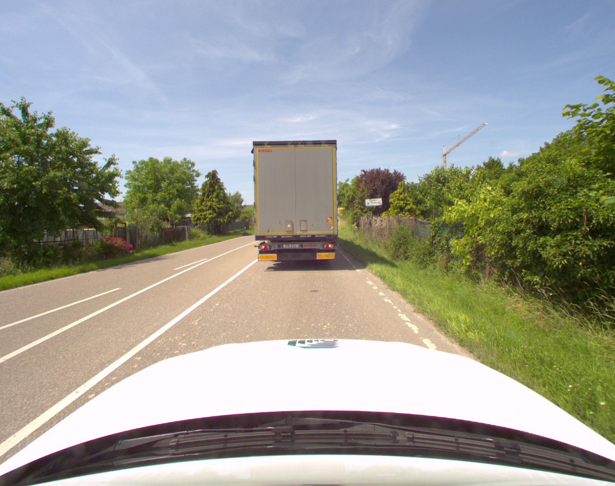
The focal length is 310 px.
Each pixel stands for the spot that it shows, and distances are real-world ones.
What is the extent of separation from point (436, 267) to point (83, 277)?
11058 millimetres

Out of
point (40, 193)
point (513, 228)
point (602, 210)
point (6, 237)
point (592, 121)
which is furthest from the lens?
point (40, 193)

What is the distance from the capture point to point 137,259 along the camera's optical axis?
15.2 meters

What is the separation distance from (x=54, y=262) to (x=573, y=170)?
54.3ft

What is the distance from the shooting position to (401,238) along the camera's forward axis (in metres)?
11.4

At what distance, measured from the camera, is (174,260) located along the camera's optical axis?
13591 millimetres

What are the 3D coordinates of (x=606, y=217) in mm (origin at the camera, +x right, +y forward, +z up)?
(3629, 3757, 316)

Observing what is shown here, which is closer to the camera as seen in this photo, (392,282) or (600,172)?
(600,172)

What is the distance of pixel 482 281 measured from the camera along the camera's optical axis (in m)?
6.75

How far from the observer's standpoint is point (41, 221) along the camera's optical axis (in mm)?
12451

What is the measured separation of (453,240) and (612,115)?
4.40 metres

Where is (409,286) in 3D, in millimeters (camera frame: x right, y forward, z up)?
(2146, 6600, -875)

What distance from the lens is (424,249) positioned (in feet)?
31.5

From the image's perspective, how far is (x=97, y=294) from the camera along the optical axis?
7017mm

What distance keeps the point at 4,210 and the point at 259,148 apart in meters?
10.5

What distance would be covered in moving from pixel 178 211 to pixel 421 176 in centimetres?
2936

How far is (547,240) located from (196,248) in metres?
19.7

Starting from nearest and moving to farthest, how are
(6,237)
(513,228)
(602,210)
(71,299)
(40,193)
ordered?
(602,210)
(513,228)
(71,299)
(6,237)
(40,193)

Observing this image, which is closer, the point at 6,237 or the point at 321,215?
the point at 321,215

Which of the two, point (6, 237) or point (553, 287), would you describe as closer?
point (553, 287)

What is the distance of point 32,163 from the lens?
12.8 m

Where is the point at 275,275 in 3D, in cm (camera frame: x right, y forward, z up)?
(-91, 907, -89)

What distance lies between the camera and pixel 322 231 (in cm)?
950
